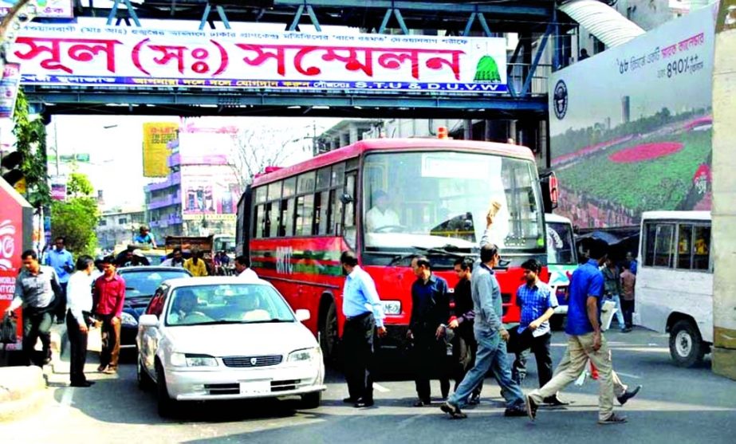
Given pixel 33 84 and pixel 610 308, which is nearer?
pixel 610 308

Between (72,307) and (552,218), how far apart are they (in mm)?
13238

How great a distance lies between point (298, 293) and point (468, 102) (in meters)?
17.5

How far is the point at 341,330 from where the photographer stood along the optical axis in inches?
500

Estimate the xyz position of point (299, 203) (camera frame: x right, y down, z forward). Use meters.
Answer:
(-1.15, -0.31, 15.66)

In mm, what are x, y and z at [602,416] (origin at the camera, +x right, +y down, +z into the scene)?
(2290, 1901, 9094)

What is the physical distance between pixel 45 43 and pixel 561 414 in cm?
2332

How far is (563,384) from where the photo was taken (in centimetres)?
923

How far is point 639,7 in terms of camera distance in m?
30.6

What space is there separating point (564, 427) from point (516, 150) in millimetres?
5015

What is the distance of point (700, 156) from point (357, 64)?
12382mm

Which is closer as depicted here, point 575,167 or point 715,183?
point 715,183

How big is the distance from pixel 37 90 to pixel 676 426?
964 inches

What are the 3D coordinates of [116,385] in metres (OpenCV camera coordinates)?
(-3.40, 2.21, 12.57)

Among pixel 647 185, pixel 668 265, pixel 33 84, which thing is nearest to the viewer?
pixel 668 265

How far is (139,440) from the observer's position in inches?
348

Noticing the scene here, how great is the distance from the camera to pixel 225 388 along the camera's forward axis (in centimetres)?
940

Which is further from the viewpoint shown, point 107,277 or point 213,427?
point 107,277

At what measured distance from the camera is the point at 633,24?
1125 inches

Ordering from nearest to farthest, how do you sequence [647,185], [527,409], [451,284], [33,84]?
[527,409] → [451,284] → [647,185] → [33,84]

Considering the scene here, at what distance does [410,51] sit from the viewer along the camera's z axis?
99.1ft

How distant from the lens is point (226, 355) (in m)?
9.48

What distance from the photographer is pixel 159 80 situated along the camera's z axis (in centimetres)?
2898
